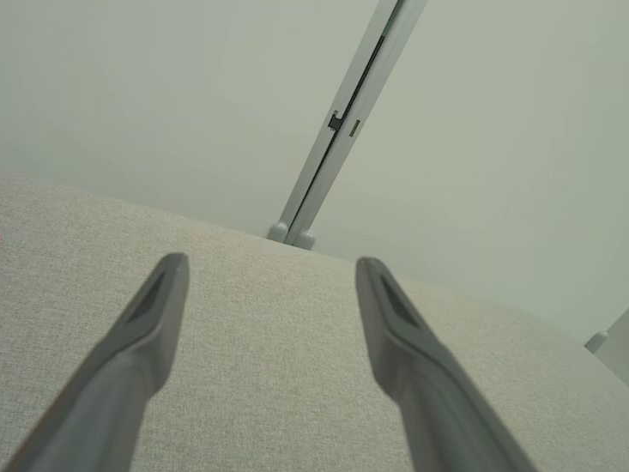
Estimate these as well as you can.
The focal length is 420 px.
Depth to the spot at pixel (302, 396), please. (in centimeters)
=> Roughly 32.6 cm.
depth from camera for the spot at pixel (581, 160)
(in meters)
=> Roughly 1.013 m.
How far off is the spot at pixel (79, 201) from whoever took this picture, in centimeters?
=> Roughly 42.3 cm.
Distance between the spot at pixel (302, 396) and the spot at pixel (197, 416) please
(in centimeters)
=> Roughly 8.9 cm.
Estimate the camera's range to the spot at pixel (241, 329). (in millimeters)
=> Roughly 359 mm.
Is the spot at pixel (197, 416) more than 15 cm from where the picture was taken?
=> Yep.
